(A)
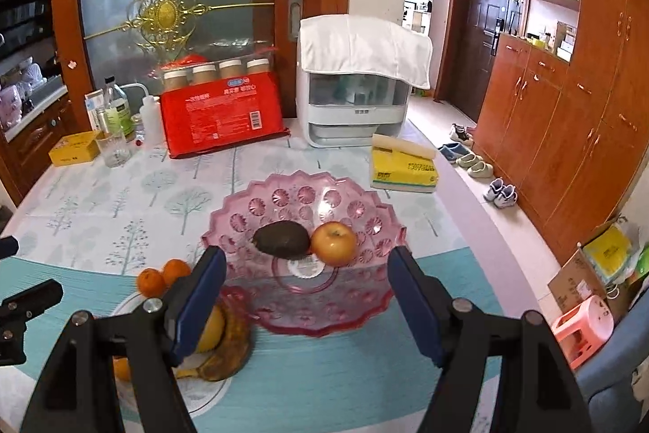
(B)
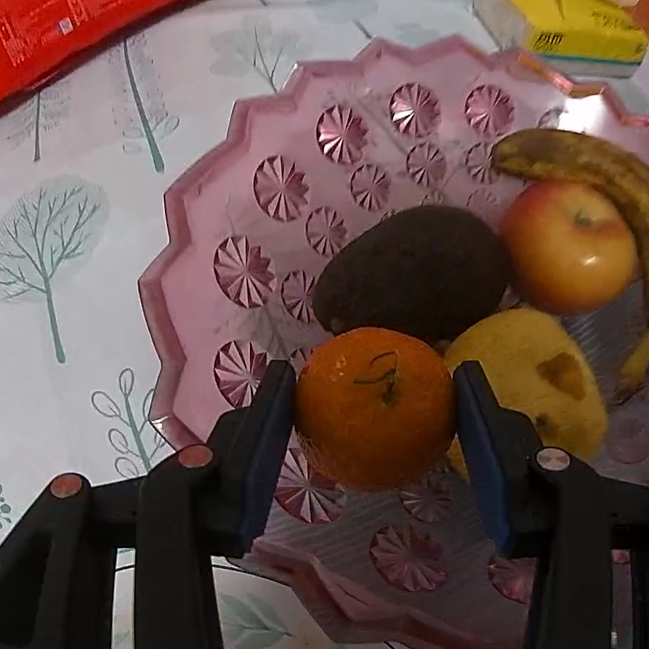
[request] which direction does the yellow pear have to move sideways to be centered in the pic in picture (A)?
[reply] right
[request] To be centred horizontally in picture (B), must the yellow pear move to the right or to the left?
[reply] left
